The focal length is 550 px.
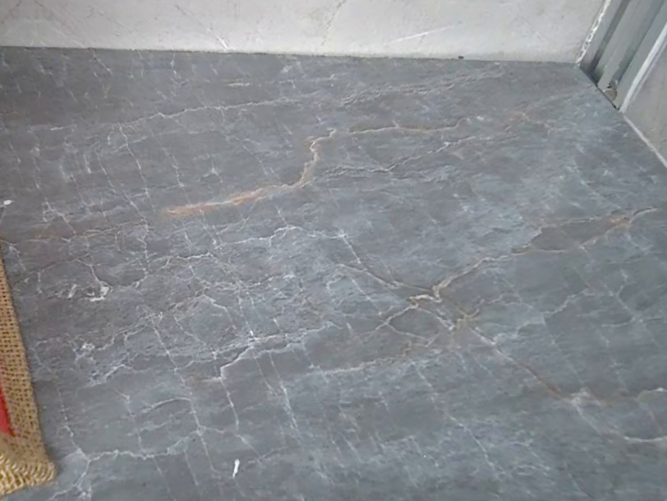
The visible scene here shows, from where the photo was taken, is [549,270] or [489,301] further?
[549,270]

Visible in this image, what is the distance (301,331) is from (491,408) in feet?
0.266

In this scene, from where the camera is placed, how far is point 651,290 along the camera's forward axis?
29.3 centimetres

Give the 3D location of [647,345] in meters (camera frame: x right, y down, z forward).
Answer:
(0.135, 0.041, 0.267)

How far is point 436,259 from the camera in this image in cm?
28.3

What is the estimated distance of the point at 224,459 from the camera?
0.190m

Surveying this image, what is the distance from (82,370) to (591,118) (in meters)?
0.358

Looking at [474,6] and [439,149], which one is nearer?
[439,149]

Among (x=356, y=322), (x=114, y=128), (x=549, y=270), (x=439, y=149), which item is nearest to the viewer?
(x=356, y=322)

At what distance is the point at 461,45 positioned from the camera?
0.444 metres

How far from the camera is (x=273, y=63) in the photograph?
40.0 centimetres

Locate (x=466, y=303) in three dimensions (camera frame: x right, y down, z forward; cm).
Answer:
(5.8, 2.4, 26.5)

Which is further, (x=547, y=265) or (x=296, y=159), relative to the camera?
(x=296, y=159)

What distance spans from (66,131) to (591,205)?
30.0cm

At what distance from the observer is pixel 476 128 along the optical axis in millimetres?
378

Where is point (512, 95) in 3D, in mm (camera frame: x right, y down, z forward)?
(118, -97, 417)

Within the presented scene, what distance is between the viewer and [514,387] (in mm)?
237

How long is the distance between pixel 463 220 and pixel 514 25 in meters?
0.201

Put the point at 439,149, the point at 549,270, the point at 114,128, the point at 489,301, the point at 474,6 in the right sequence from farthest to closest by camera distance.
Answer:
the point at 474,6, the point at 439,149, the point at 114,128, the point at 549,270, the point at 489,301

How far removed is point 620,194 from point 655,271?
0.195 ft

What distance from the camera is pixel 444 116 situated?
0.384 meters

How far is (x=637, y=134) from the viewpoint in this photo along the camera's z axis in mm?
402

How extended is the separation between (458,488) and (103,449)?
12.8 cm
